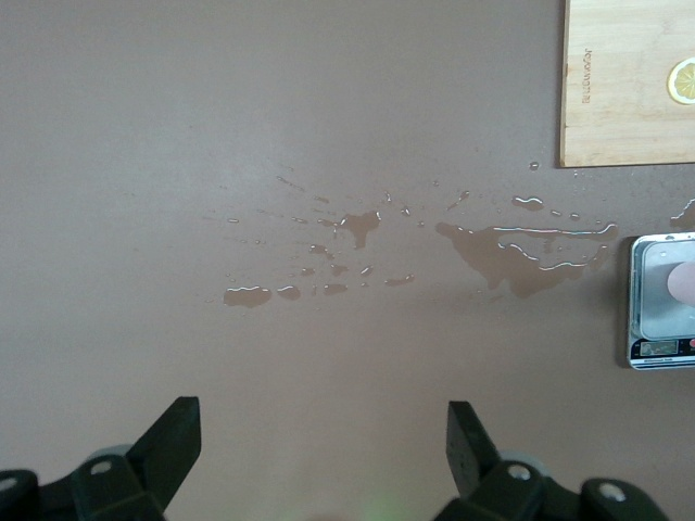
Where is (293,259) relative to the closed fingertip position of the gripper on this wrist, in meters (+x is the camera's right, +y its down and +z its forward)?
(-0.075, -0.070, 0.465)

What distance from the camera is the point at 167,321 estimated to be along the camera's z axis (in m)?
0.649

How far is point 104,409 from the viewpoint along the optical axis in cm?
67.6

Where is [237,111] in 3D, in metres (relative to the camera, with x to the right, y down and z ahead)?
(-0.161, -0.218, 0.592)

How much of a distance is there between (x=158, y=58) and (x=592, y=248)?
680mm

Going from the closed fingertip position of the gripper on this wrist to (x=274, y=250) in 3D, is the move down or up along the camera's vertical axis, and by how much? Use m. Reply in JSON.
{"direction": "up", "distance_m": 0.085}

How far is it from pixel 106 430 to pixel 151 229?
13.54 inches

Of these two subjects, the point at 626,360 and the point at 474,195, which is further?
the point at 626,360

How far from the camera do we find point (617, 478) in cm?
68.1

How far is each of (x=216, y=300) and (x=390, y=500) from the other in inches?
17.19

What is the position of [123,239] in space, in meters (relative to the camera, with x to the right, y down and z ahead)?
(-0.341, -0.039, 0.627)

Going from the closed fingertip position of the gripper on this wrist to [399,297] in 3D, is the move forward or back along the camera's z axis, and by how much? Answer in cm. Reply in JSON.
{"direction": "forward", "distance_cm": 47.2}

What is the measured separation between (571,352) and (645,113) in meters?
0.358

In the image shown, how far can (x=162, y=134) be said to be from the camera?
599 millimetres

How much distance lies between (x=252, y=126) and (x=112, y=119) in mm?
201

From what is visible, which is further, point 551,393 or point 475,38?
point 551,393

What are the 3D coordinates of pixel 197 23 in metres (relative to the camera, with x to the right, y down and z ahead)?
(-0.211, -0.332, 0.573)

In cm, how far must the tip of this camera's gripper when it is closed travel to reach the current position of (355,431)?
55.1

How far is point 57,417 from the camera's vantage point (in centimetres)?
67.8

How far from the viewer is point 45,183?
2.013ft

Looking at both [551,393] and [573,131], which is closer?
[573,131]

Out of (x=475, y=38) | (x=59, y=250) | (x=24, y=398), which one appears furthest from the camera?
(x=24, y=398)

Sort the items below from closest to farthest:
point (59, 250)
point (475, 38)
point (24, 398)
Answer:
point (475, 38) < point (59, 250) < point (24, 398)

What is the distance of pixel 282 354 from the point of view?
2.150ft

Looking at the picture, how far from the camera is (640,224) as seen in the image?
2.007ft

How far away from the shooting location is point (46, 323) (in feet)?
2.138

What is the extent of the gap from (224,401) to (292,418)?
0.370 ft
